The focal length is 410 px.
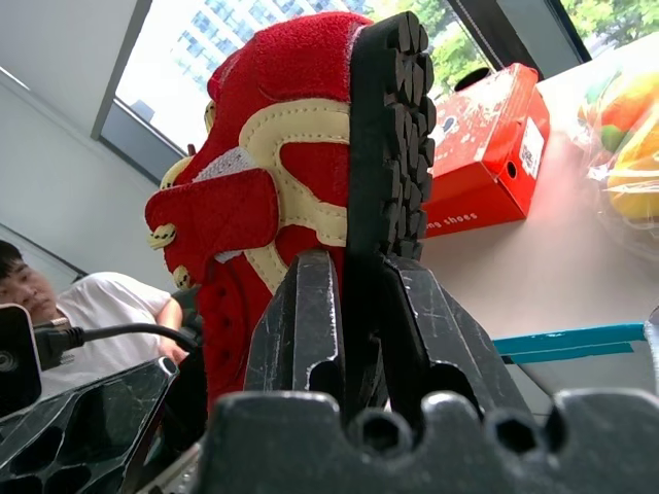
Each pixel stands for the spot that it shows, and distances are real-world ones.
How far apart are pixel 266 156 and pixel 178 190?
1.36 inches

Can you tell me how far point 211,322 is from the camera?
0.444ft

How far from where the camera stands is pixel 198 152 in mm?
134

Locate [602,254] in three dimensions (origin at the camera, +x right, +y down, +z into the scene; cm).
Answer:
(22.3, 0.6, 32.3)

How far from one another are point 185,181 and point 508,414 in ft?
0.38

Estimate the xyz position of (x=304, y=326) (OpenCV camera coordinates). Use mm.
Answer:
(-3, 13, 68)

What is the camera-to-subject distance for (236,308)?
130mm

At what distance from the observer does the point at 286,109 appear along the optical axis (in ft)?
0.36

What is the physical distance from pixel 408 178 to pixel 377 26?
41 mm

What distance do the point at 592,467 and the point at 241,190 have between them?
0.10 metres

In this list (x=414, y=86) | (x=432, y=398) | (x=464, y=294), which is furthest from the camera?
(x=464, y=294)

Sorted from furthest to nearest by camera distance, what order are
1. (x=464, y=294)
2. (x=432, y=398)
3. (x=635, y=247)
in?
(x=464, y=294) → (x=635, y=247) → (x=432, y=398)

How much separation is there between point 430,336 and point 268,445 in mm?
31

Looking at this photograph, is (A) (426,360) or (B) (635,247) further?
(B) (635,247)

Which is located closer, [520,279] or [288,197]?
[288,197]

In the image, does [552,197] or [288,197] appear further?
[552,197]

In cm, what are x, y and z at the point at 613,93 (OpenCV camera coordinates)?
(25.4, -13.6, 35.5)

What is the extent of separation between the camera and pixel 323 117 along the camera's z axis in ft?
0.35

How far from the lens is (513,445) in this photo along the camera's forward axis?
0.200ft

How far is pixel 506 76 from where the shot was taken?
1.566 feet

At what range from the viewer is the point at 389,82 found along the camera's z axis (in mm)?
103

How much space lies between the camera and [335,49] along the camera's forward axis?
106mm

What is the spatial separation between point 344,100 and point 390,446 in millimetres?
80
